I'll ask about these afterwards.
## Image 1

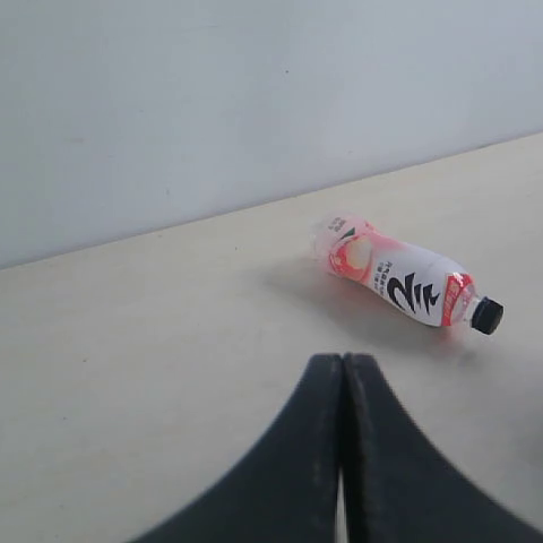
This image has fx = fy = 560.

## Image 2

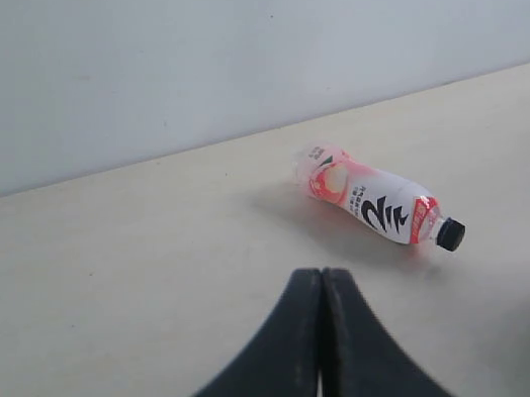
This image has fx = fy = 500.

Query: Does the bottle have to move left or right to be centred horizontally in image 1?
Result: left
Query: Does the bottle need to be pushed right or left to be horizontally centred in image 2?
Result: left
